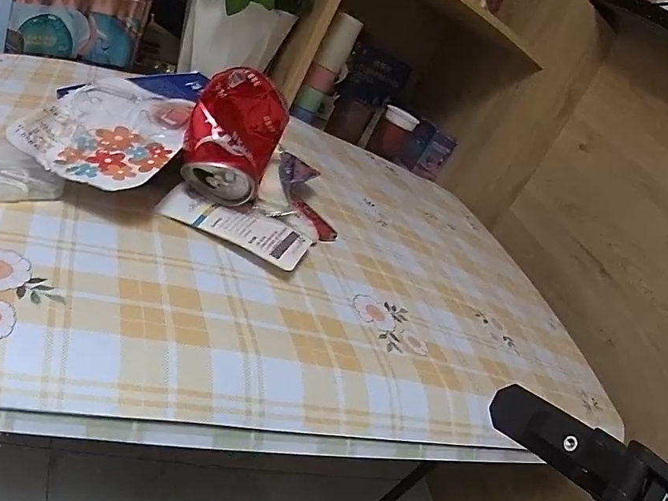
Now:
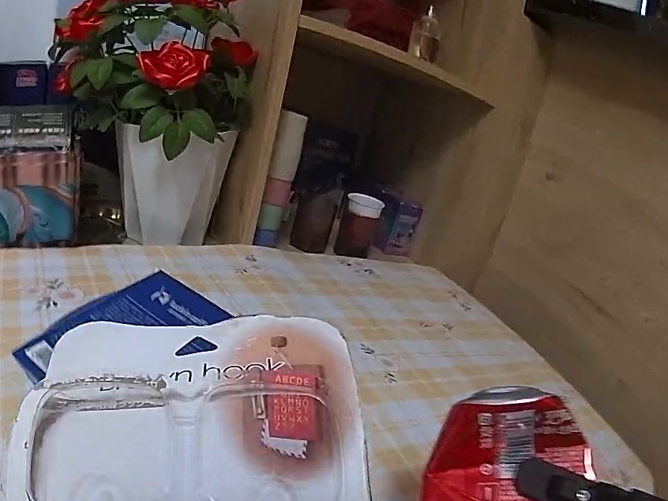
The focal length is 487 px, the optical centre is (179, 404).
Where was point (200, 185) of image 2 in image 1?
[252, 50]
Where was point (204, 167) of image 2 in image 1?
[259, 36]
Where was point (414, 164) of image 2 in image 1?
[458, 104]
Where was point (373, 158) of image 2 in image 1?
[422, 93]
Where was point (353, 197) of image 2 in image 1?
[391, 109]
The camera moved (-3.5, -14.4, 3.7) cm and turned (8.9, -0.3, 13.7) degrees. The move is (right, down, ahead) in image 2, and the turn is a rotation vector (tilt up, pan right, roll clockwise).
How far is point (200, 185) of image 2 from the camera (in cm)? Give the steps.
In image 1: (252, 50)
Lens distortion: too large to triangulate
Depth ≈ 62.3 cm
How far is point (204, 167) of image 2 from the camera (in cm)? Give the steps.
In image 1: (259, 36)
Lens distortion: too large to triangulate
Depth ≈ 60.2 cm
